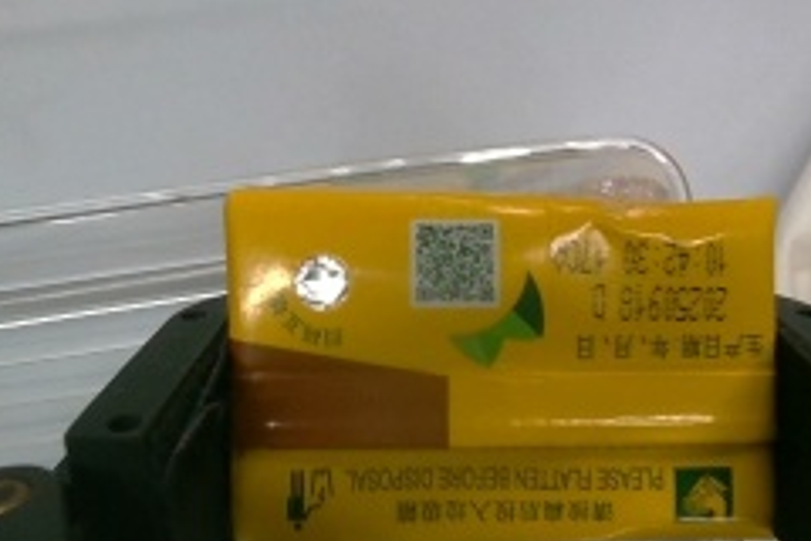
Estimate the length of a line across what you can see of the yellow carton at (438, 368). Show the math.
True span: about 6.1 cm
Edges: (234, 368), (772, 368)
Span in pixels = 772 - 234 = 538 px
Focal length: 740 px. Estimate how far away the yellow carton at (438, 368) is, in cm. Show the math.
Depth = focal length * true span / span in pixels = 740 * 6.1 / 538 = 8.4 cm
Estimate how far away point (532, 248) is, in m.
0.08
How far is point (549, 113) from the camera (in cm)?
20.1
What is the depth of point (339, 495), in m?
0.09
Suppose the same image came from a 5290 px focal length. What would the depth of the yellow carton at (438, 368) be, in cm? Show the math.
Depth = focal length * true span / span in pixels = 5290 * 6.1 / 538 = 60.0 cm
